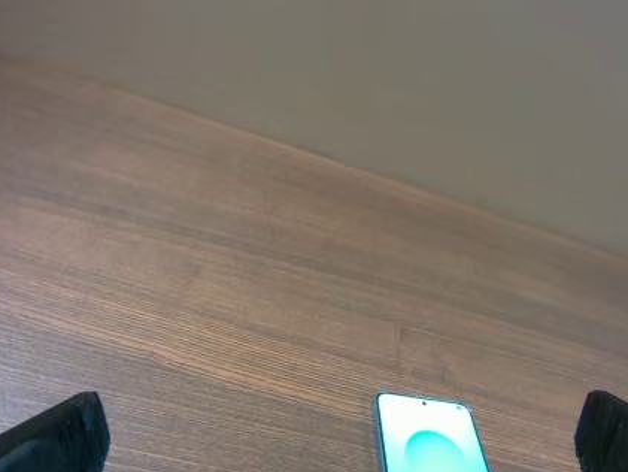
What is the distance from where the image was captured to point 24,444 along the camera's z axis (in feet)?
0.242

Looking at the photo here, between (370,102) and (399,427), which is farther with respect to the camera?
(370,102)

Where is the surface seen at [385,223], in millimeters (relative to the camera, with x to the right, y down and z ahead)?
(78, -14, 522)

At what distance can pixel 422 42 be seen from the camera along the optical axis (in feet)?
1.763

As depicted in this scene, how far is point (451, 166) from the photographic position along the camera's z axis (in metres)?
0.609

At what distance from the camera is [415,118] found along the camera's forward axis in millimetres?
584

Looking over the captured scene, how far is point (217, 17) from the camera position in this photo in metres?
0.553

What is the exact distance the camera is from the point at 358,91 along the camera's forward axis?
576 millimetres

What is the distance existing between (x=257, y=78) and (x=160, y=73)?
0.118 meters

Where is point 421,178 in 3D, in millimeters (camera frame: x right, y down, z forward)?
(140, -75, 623)

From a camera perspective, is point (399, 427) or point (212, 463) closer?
point (212, 463)

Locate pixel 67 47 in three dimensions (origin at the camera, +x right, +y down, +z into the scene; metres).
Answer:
(-0.290, -0.223, 0.592)

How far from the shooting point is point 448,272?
47.5 cm

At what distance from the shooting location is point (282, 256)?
0.422m

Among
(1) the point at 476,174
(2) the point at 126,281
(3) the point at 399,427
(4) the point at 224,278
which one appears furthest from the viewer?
(1) the point at 476,174

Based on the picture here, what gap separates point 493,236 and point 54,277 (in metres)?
0.456

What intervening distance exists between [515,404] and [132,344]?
0.273 m

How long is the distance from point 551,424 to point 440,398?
0.299 ft

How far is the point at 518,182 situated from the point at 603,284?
161 millimetres

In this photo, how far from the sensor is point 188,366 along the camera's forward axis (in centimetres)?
30.1

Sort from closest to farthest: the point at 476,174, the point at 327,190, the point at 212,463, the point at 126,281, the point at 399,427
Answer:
the point at 212,463, the point at 399,427, the point at 126,281, the point at 327,190, the point at 476,174

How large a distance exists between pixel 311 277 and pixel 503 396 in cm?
17.8

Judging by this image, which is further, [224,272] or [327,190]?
[327,190]
